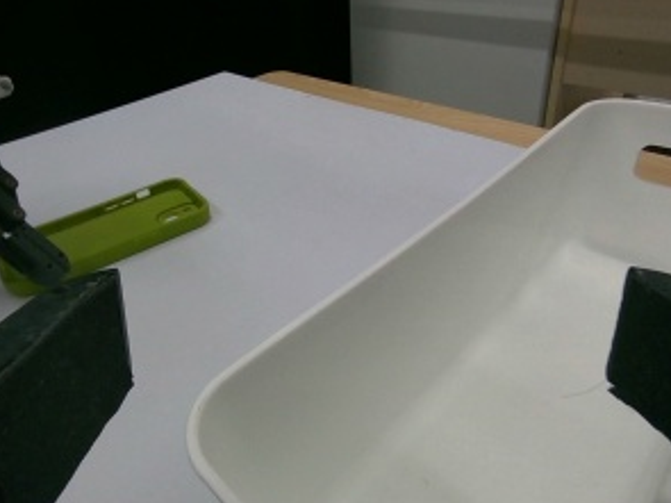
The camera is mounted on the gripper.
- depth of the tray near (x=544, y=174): 9.8 in
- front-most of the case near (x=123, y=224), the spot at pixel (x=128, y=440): the spot at pixel (x=128, y=440)
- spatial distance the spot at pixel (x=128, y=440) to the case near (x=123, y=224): 8.2 in
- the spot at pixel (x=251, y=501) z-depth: 5.9 in
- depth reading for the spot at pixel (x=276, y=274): 12.7 in
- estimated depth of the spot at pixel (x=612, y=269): 11.6 in
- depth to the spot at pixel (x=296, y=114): 22.3 in
